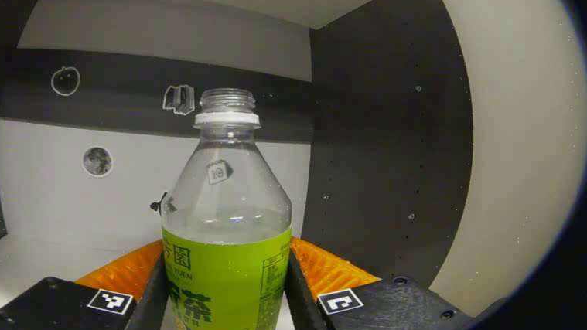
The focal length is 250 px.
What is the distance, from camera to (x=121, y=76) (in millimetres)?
220

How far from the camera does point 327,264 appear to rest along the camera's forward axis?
0.12m

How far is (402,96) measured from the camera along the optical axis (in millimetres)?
255

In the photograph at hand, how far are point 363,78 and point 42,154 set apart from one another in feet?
1.39

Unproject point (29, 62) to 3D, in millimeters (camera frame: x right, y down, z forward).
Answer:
(-311, -129, 140)

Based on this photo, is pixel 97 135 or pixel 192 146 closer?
pixel 97 135

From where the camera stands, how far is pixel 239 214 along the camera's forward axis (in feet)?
0.32

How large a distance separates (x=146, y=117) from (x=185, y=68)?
87 millimetres

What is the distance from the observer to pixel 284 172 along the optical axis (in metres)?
0.37

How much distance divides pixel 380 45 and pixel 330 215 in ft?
0.89

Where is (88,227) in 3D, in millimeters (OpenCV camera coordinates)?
(-248, 107, 227)

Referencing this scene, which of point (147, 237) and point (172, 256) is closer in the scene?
point (172, 256)

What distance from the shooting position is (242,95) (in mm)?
106

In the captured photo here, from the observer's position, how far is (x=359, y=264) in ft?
1.00

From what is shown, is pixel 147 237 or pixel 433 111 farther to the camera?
pixel 147 237

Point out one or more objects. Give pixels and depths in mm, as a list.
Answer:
- white cabinet shelf (42, 263): 187 mm
- green label (226, 253): 90 mm

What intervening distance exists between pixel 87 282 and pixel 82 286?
0.55 inches

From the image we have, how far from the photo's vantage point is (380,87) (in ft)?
0.92
